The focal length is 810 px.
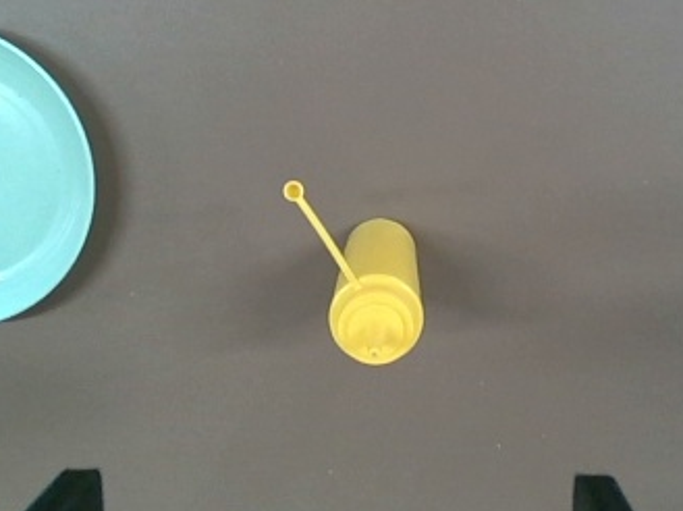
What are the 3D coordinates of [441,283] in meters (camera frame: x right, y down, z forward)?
(0.068, 0.019, 0.547)

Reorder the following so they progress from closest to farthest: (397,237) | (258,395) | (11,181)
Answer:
(397,237) < (11,181) < (258,395)

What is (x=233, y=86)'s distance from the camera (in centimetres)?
52.2

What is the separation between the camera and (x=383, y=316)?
40.0cm

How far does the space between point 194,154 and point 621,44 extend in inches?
11.35

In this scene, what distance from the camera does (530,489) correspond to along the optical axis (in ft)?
1.908

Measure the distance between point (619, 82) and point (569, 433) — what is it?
0.248 meters

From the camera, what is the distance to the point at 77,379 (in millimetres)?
581

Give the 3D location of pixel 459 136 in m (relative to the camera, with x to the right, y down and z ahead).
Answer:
(0.078, -0.079, 0.520)

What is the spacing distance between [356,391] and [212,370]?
101 mm

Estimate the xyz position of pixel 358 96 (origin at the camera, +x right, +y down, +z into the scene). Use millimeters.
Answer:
(11, -104, 518)

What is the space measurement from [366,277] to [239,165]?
0.163 meters

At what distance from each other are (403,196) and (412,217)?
0.015 m

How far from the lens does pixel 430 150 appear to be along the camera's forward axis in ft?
1.720

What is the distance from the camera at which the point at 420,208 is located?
0.535 metres

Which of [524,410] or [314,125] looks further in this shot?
[524,410]

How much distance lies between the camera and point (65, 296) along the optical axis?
566 mm

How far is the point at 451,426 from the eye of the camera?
1.882ft

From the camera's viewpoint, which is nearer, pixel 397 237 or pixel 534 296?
pixel 397 237

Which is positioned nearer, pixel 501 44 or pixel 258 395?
pixel 501 44

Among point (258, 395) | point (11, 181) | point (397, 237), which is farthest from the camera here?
point (258, 395)

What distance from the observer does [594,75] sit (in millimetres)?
505

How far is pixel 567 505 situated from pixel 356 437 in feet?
0.532
